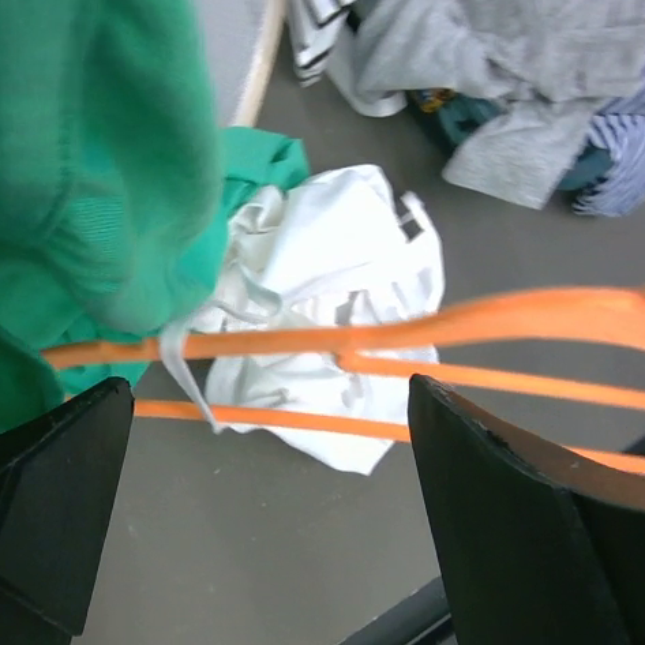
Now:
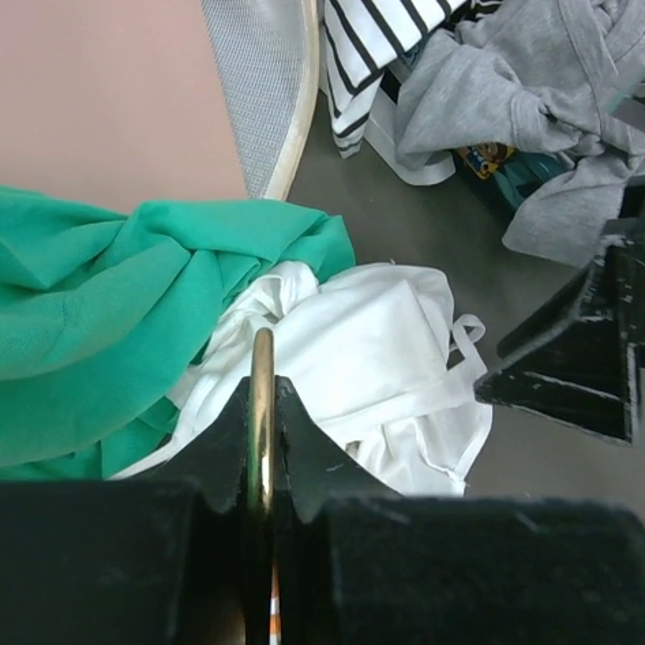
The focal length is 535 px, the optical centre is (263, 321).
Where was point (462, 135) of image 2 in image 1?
[417, 79]
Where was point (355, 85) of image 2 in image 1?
[320, 20]
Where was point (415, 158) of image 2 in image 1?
[372, 94]
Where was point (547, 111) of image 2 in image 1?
[490, 57]
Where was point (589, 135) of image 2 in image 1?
[523, 83]
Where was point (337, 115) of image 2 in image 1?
[302, 48]
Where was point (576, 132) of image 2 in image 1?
[512, 79]
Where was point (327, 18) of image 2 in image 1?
out of view
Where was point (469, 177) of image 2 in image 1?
[416, 111]
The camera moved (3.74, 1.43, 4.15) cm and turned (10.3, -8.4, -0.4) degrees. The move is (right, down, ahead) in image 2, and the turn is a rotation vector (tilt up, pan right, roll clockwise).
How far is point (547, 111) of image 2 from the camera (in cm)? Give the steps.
Match in image 1: (490, 57)
Lens distortion: small
Corrected for the turn = (490, 57) rotated by (-10.3, 8.4, 0.4) degrees = (571, 155)
Parallax in y = 155 − 111 = 44 px
Pixels from centre = 155 − 321 = -166 px
Depth = (focal length × move down − pixels from centre × move ahead) ÷ parallax = (535 × 1.43 − (-166) × 4.15) ÷ 44 = (765.05 − (-688.9)) ÷ 44 = 1453.95 ÷ 44 = 33.0 cm
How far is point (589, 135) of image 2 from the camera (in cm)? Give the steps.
Match in image 1: (523, 83)
Lens distortion: small
Corrected for the turn = (523, 83) rotated by (-10.3, 8.4, 0.4) degrees = (609, 178)
Parallax in y = 178 − 135 = 43 px
Pixels from centre = 178 − 321 = -143 px
Depth = (focal length × move down − pixels from centre × move ahead) ÷ parallax = (535 × 1.43 − (-143) × 4.15) ÷ 43 = (765.05 − (-593.45)) ÷ 43 = 1358.5 ÷ 43 = 31.6 cm
